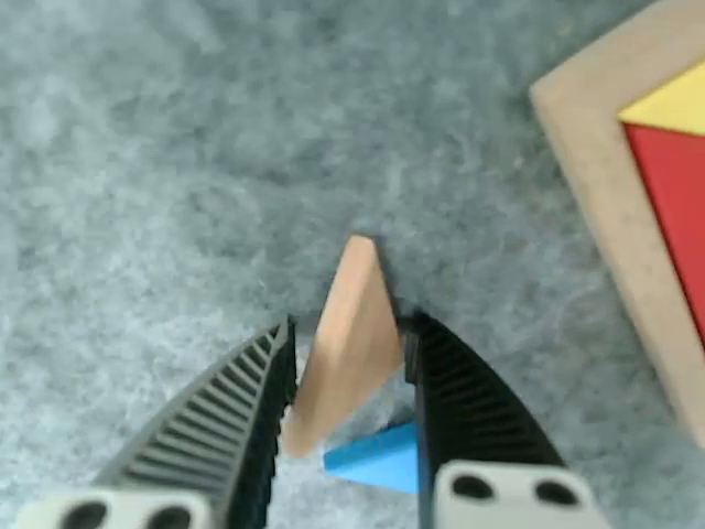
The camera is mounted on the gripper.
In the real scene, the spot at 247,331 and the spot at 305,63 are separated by 6.2 centimeters, point to point.
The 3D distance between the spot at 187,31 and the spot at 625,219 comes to 9.0 centimeters.
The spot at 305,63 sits 8.9 centimeters from the camera.
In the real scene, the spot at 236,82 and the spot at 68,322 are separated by 6.7 centimeters, point to point.
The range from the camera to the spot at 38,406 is 12.6 centimeters.
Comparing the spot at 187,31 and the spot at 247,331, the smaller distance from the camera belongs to the spot at 187,31.
